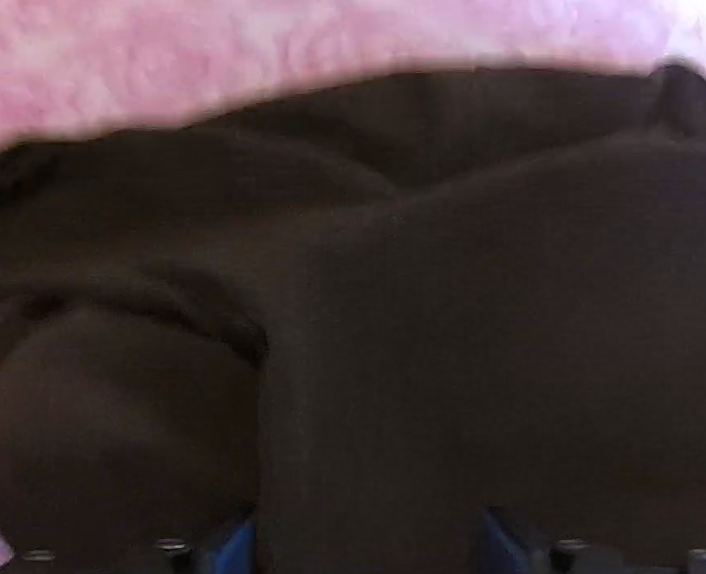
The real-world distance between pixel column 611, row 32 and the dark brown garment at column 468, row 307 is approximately 28.4 cm.
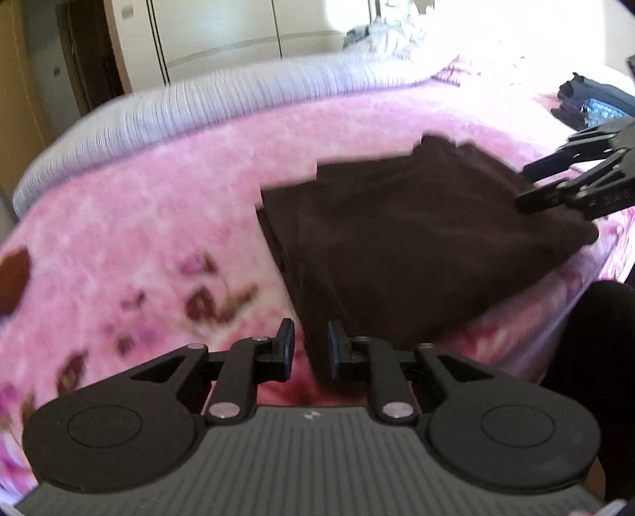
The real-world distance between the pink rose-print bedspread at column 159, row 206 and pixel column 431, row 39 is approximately 114.9 cm.
